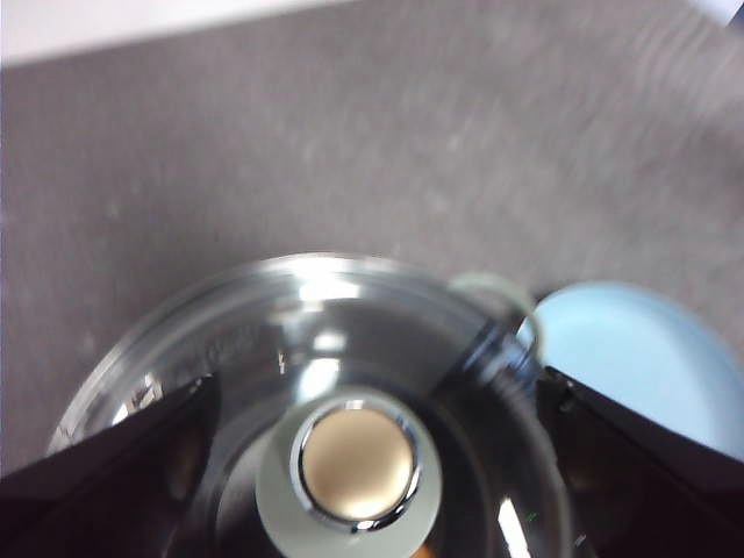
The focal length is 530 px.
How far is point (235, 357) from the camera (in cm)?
27.6
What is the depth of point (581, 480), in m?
0.111
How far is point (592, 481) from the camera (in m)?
0.107
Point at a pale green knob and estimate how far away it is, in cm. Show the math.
Position in the image: (355, 471)
Endpoints: (318, 421), (394, 506)
Size in pixels = √((394 - 318)² + (506 - 421)²) = 114 px
Real size ≈ 3.9 cm
Distance = focal length × real size / size in pixels = 530 × 3.9 / 114 = 18.1 cm
